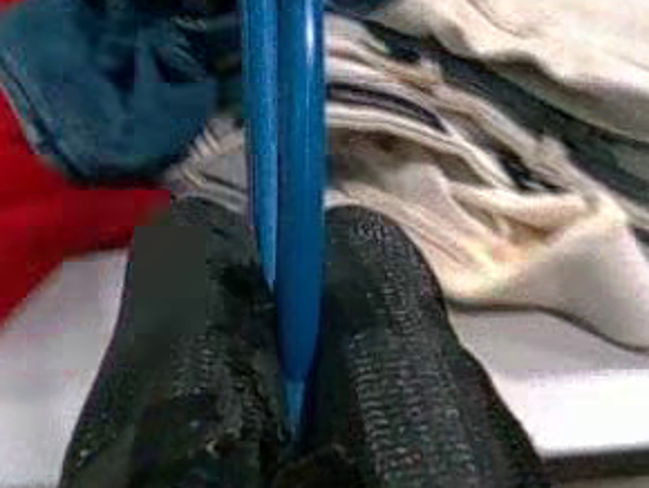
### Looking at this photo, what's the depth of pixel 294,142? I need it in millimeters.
73 millimeters

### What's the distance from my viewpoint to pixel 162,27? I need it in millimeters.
343 millimeters

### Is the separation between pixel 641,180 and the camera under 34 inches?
yes

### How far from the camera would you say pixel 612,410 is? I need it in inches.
12.3 inches

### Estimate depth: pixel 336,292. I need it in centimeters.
7.4 centimeters

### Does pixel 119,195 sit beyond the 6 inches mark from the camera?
yes

